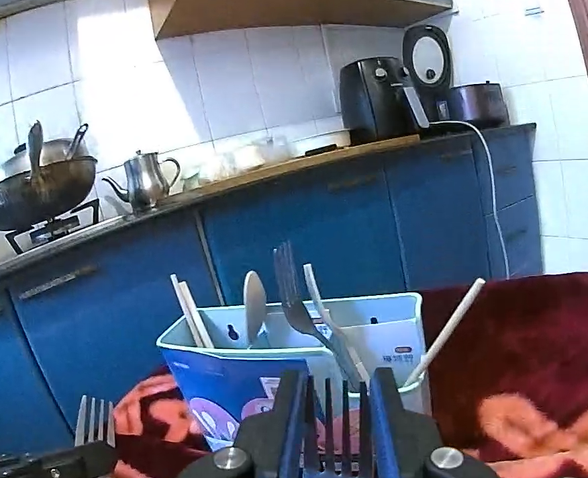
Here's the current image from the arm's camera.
Q1. distance from the spoon at [254, 303] to the spot at pixel [311, 22] in cm? Roughly is fine. Format: JSON
A1. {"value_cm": 140}

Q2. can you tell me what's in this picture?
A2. a kitchen seen past a gripper, with a light blue holder of utensils on a dark red patterned cloth and blue cabinets, a wok, a kettle and a black air fryer behind it.

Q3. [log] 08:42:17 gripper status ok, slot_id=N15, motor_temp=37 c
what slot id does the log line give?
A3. n15

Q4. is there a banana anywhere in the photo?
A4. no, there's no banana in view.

